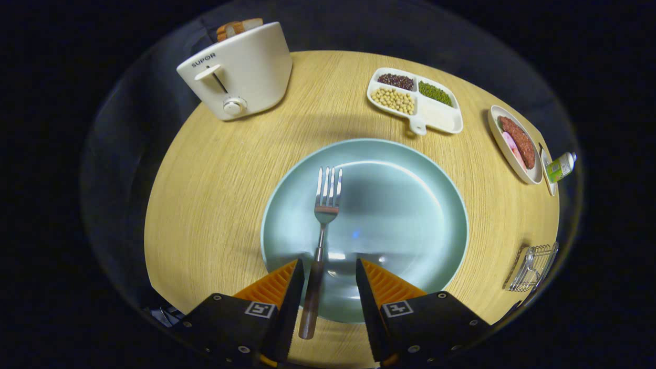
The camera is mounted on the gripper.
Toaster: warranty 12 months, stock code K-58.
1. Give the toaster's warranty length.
12 months
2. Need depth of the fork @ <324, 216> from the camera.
about 17.3cm
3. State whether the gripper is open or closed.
The gripper is open.
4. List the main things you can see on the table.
Plate, fork, toaster, divided dish of beans, oval dish of food, small wire rack
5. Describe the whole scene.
A gripper with black and orange fingers reaches over a light wooden table, where a fork rests on a large pale blue-green plate. A white toaster stands at the back left, and a divided white dish of beans sits behind the plate. On the right are an oval dish holding reddish food and a small wire rack.
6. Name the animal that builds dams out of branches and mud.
The beaver
